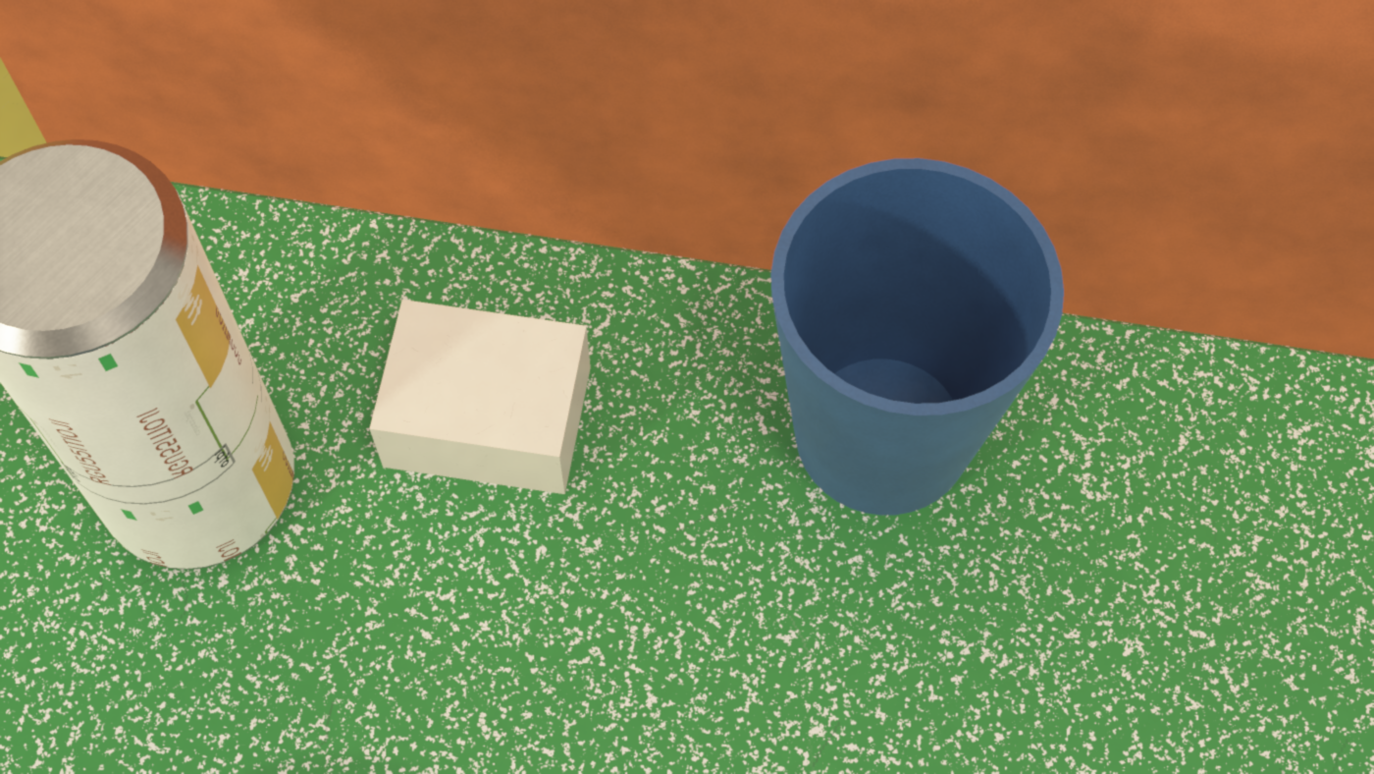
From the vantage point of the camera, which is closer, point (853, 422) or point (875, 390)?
point (853, 422)

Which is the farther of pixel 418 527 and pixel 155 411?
pixel 418 527

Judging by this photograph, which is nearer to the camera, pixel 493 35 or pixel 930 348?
pixel 930 348

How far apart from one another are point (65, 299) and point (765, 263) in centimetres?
60.0

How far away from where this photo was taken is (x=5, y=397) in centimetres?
53.9

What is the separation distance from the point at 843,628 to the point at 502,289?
5.44 inches

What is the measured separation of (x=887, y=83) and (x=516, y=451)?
0.370 m

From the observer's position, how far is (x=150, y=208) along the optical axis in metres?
0.410

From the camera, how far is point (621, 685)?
50.4 cm

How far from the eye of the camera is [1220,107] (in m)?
0.796

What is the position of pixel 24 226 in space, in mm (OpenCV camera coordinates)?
(-140, -34, 408)

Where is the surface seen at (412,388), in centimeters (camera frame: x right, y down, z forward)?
(-7.3, 0.0, 51.2)

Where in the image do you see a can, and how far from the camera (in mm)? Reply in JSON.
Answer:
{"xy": [133, 357], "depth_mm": 410}

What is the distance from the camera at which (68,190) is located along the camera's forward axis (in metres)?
0.412

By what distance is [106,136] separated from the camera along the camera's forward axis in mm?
971

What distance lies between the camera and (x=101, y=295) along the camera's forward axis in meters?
0.401

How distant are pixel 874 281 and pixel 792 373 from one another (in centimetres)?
5.3

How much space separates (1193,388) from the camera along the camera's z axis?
54.1 cm
